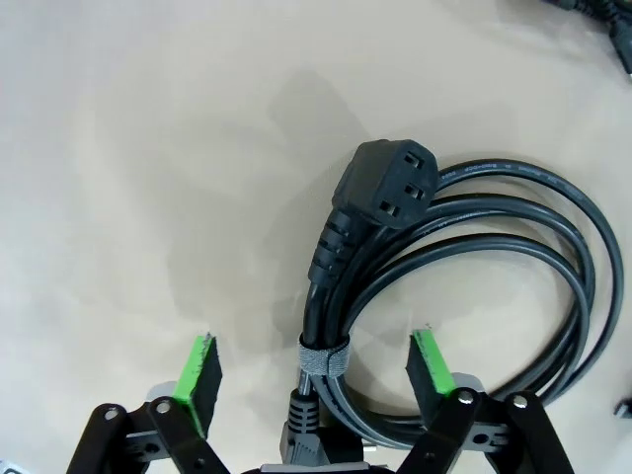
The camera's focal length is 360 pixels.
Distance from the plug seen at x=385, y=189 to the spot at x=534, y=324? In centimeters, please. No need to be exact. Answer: About 12 centimeters.
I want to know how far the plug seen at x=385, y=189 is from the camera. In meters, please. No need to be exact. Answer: About 0.09 meters.
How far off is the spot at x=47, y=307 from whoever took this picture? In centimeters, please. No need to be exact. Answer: It's 15 centimeters away.
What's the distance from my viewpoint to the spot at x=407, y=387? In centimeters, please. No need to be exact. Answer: The depth is 16 centimeters.
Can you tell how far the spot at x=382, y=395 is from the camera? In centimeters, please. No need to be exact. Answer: Maybe 17 centimeters.
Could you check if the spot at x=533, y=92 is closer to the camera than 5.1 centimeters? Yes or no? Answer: No
